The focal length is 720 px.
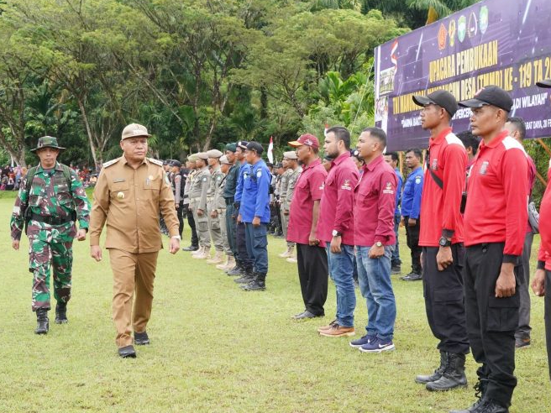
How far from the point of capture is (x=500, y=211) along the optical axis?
443cm

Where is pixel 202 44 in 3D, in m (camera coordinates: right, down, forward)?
(-3.48, -7.69, 34.00)

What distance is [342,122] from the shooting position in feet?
82.7

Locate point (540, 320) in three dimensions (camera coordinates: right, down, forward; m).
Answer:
(2.92, 1.25, 7.88)

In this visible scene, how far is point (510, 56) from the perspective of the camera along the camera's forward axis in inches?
444

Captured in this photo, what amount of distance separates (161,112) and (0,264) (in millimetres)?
25426

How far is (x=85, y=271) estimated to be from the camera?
12.5m

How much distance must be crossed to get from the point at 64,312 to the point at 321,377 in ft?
12.3

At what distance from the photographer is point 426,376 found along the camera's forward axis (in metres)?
5.60

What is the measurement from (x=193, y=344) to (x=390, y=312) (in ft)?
6.47

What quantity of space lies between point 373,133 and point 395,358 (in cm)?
205

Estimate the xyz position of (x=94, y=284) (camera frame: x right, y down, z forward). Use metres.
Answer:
(-2.76, 1.20, 11.02)

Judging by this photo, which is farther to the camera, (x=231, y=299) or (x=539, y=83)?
(x=231, y=299)

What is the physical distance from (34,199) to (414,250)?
6.17 metres

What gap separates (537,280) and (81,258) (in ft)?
38.4

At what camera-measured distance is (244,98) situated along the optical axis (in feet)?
124

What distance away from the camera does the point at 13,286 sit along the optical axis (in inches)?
431

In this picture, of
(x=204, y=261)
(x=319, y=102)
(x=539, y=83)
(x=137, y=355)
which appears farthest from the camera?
(x=319, y=102)

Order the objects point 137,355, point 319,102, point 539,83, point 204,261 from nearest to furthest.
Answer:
point 539,83 < point 137,355 < point 204,261 < point 319,102

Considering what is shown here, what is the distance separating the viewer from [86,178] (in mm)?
44184

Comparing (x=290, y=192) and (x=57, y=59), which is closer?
(x=290, y=192)

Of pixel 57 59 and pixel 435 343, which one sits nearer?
pixel 435 343

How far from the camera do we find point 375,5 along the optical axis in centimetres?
3756
